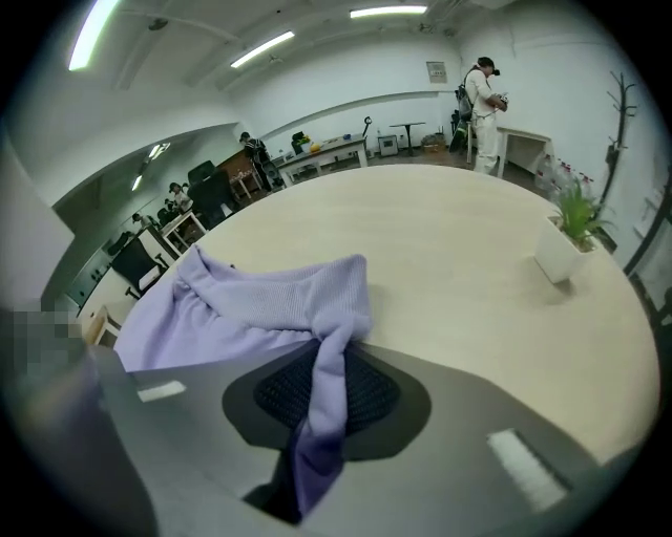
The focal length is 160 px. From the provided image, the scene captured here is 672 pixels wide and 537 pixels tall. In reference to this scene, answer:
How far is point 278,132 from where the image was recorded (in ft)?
11.262

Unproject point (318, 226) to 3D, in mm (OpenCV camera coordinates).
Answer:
(-23, -60, 246)

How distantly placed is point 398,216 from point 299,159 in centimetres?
134.4

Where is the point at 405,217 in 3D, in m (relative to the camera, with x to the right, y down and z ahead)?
(0.098, -0.062, 0.199)

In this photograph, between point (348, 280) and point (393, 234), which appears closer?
point (348, 280)

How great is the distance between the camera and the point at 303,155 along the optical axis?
1.263m

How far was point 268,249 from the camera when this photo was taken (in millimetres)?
242

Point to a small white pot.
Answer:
[561,252]

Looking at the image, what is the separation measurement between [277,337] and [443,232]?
0.199m

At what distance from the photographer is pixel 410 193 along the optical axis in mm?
246

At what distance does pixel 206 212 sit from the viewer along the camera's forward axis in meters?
1.541

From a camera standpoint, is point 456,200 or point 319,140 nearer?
point 456,200

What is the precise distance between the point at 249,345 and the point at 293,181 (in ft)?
14.591

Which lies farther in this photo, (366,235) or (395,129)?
(395,129)

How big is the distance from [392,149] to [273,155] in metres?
3.213

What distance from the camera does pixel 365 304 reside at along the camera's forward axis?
111 millimetres

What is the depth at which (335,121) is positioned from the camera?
313.1 centimetres

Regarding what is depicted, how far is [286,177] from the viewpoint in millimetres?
1327
